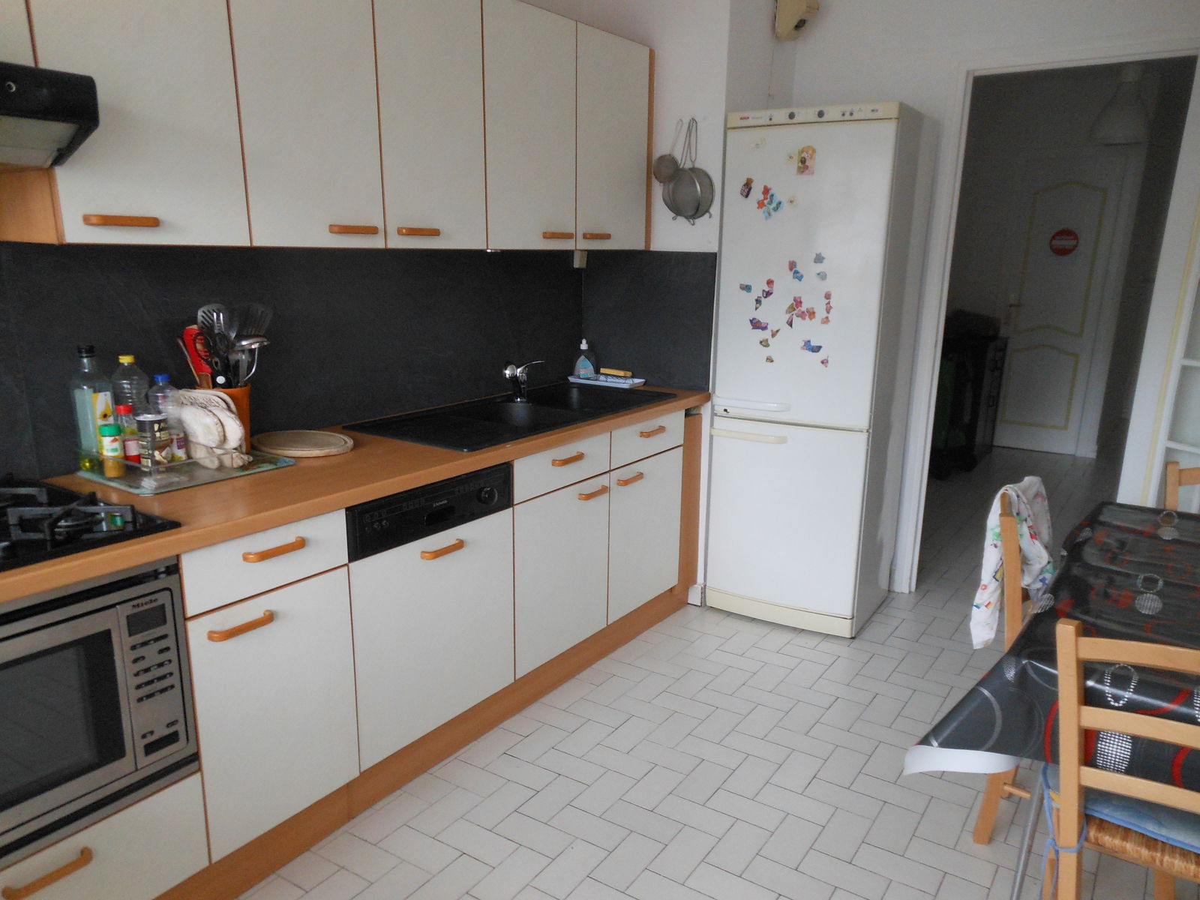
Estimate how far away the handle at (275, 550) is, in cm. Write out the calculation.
Edge pixels: (242, 560), (306, 540)
Real span ≈ 14.5 cm
Apparent span = sqrt((306 - 242)^2 + (560 - 540)^2) = 67 px
Focal length ≈ 870 px
Depth = focal length * real span / apparent span = 870 * 14.5 / 67 = 188.3 cm
